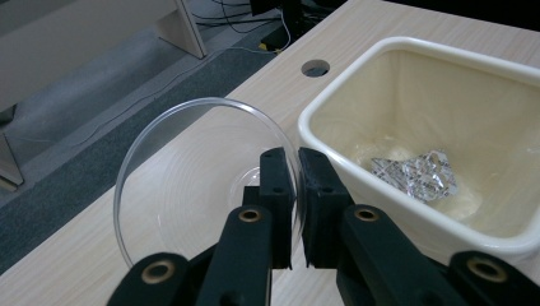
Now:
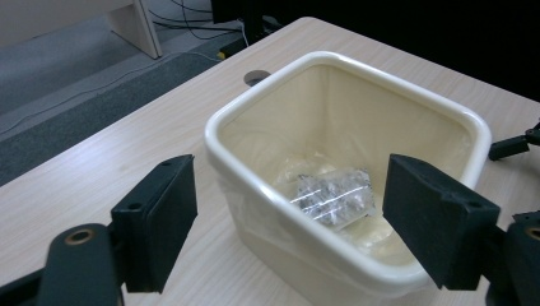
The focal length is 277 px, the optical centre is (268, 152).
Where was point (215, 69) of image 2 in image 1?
[272, 64]
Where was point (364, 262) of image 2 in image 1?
[471, 234]
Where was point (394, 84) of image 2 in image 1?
[474, 61]
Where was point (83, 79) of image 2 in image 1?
[141, 86]
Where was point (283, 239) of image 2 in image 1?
hidden
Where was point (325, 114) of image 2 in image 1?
[395, 97]
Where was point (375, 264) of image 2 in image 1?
[481, 237]
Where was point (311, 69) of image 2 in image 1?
[382, 56]
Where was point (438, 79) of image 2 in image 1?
[514, 44]
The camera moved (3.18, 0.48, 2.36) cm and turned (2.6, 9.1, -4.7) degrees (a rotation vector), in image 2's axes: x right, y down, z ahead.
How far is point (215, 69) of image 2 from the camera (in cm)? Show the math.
Same point in image 1: (272, 64)
Lens distortion: small
Without the rotation = (272, 64) rotated by (-2.6, -9.1, 4.7) degrees = (235, 76)
Parallax in x = 235 - 215 = 20 px
Pixels from centre = 235 - 268 = -33 px
Depth = (focal length · move right - pixels from centre · move ahead) / parallax = (277 · 3.18 - (-33) · 2.36) / 20 = (880.86 - (-77.88)) / 20 = 958.74 / 20 = 47.9 cm
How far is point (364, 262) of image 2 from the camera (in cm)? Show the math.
Same point in image 1: (471, 234)
Lens distortion: small
Without the rotation = (471, 234) rotated by (-2.6, -9.1, 4.7) degrees = (405, 253)
Parallax in x = 405 - 364 = 41 px
Pixels from centre = 405 - 268 = 137 px
Depth = (focal length · move right - pixels from centre · move ahead) / parallax = (277 · 3.18 - 137 · 2.36) / 41 = (880.86 - 323.32) / 41 = 557.54 / 41 = 13.6 cm
